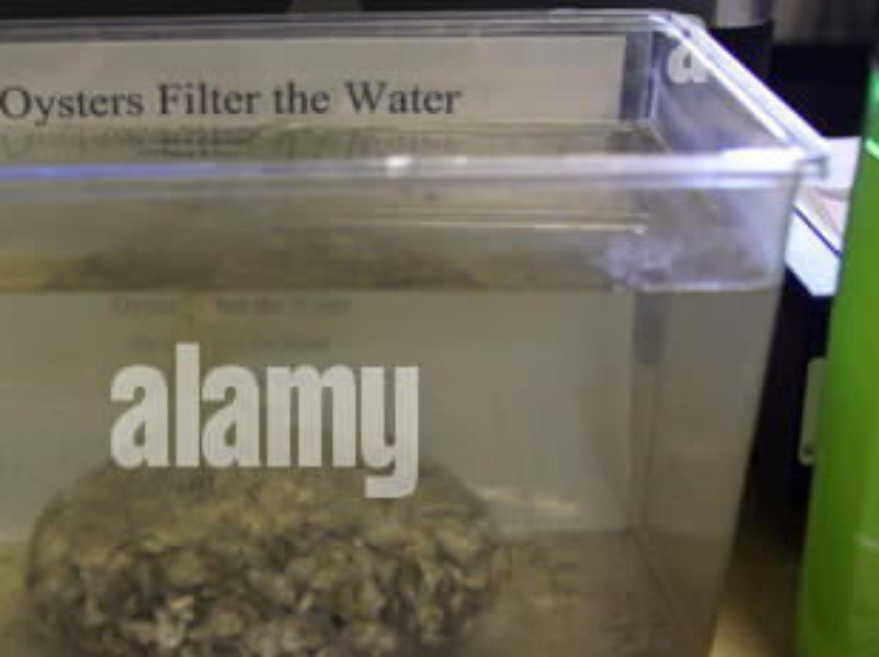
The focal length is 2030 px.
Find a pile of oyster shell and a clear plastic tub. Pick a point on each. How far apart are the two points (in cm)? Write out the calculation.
Pile of oyster shell: at (260, 573), depth ≈ 103.9 cm
Clear plastic tub: at (265, 354), depth ≈ 105.5 cm
Gap in the image plane ≈ 11.3 cm
Depth gap = 105.5 − 103.9 = 1.6 cm
Total distance = √(gap in the image plane² + depth gap²) = √(11.3² + 1.6²) = 11.4 cm
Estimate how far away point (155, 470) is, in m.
1.07
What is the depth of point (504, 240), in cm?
102.3
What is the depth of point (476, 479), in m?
1.10
